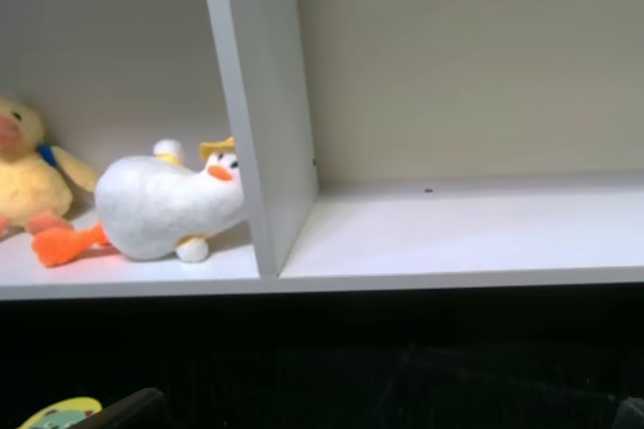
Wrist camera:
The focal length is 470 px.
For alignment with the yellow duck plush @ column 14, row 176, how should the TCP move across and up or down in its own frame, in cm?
To line the gripper up with the yellow duck plush @ column 14, row 176 in its own frame, it should move 31.9 cm left and 4.7 cm down.
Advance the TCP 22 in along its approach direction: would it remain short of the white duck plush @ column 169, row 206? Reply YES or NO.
NO.
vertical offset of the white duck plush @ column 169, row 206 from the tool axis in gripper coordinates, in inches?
In the gripper frame, the vertical correction needed to align with the white duck plush @ column 169, row 206 is 1.8 in down.
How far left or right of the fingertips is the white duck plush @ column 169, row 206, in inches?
Measured sideways from the fingers, the position of the white duck plush @ column 169, row 206 is 6.3 in left.
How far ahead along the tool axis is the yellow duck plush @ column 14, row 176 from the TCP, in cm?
Ignoring sideways offset, the yellow duck plush @ column 14, row 176 is ahead of the fingertips along the gripper's axis by 29.1 cm.
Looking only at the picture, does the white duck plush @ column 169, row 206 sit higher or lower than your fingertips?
The white duck plush @ column 169, row 206 is higher in the picture.
